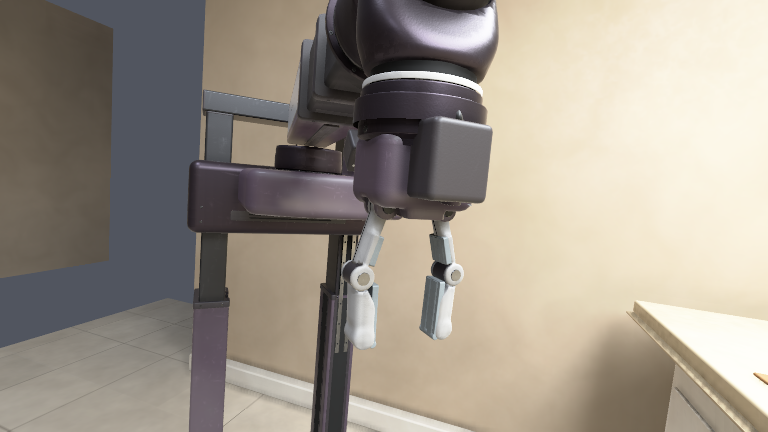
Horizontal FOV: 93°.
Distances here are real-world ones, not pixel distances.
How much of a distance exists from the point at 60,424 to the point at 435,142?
240.4 centimetres

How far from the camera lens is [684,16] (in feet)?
4.564

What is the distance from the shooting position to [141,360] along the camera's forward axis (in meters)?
2.317

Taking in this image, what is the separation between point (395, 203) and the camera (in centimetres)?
17.3

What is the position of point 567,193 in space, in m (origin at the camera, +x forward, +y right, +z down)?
(1.557, 0.784, -0.096)

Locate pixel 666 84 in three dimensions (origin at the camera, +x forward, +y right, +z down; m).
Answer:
(1.421, 1.102, -0.513)

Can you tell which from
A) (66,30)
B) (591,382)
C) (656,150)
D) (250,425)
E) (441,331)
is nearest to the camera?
(441,331)

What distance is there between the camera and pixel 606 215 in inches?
59.58

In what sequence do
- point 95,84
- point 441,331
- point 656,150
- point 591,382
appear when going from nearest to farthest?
point 441,331 → point 656,150 → point 591,382 → point 95,84

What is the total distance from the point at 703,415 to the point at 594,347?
51.4 centimetres

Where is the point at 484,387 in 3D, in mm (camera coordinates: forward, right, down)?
(1718, 474, 809)

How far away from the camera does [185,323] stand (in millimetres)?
2921

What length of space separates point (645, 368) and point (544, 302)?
45.4 centimetres

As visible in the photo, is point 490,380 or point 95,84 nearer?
point 490,380

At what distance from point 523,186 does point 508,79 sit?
477mm

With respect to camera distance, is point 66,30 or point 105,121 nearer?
point 66,30

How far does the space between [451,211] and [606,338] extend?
1.697 metres

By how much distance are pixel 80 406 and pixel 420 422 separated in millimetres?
1712

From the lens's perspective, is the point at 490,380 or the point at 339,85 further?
the point at 490,380

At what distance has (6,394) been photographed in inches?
74.13

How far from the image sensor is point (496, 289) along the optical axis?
5.498ft

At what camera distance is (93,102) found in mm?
4206

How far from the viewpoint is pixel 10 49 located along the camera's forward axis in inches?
137.12
